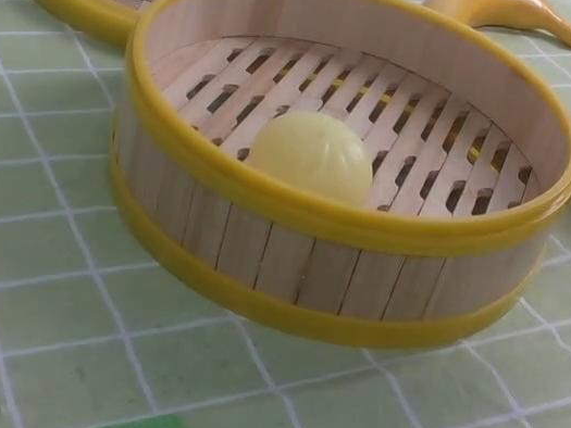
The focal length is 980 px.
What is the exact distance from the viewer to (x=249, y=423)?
37.0 centimetres

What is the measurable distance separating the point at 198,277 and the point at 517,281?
14.4cm

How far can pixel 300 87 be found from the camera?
527 millimetres

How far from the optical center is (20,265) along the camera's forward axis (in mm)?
407

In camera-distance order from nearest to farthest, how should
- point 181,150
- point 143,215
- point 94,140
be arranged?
point 181,150 → point 143,215 → point 94,140

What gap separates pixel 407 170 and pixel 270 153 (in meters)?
0.103

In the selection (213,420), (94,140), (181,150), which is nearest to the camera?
(213,420)

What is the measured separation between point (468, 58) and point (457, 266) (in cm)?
17.9

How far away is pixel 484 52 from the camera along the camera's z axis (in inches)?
20.88

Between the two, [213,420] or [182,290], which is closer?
[213,420]

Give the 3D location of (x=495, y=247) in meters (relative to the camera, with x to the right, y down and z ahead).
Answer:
(0.086, 0.014, 0.403)

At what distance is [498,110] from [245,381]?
0.750 ft

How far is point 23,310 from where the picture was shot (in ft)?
1.272

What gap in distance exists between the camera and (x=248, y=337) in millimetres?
407

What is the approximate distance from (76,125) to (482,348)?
226 mm

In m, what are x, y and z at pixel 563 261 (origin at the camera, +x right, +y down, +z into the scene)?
(0.143, 0.024, 0.508)

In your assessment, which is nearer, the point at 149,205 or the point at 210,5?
the point at 149,205

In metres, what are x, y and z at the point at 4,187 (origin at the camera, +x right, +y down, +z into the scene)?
(-0.126, -0.012, 0.442)

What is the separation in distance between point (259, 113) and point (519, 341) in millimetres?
164

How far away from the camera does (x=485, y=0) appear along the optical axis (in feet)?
2.130

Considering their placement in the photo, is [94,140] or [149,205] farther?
[94,140]

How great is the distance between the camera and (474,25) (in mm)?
675

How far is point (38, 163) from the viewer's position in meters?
0.463
